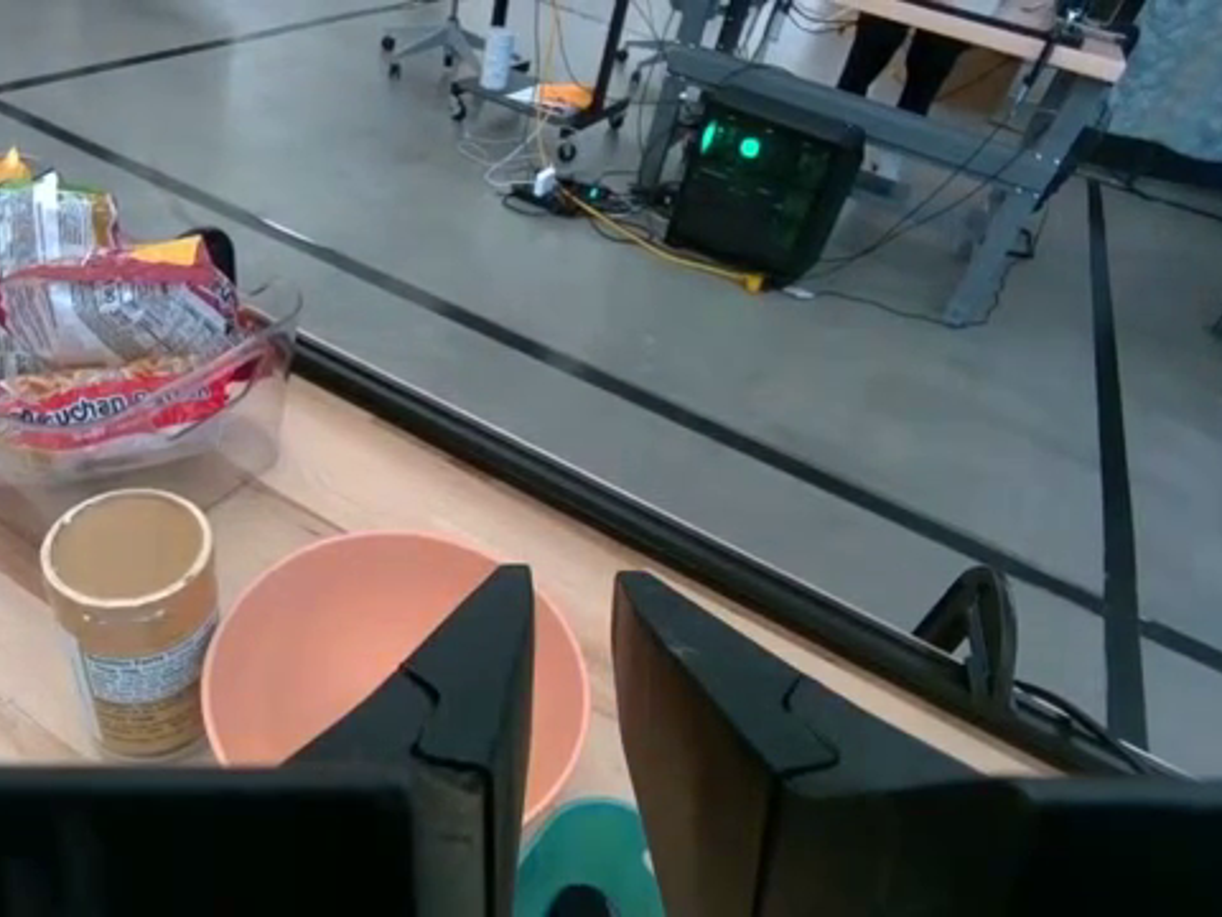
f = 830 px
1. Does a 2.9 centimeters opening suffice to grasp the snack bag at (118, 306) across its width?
No.
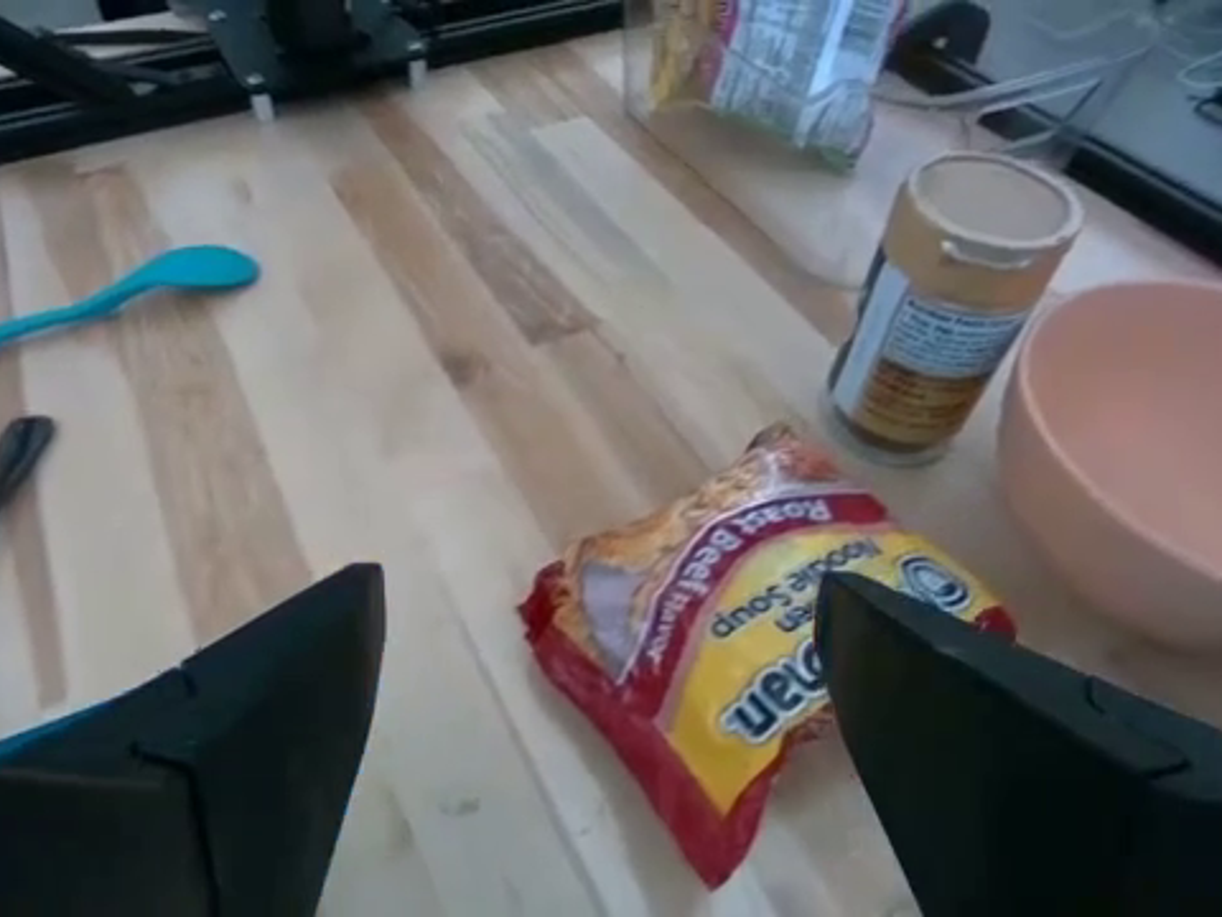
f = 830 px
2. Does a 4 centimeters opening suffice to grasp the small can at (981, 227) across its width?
No.
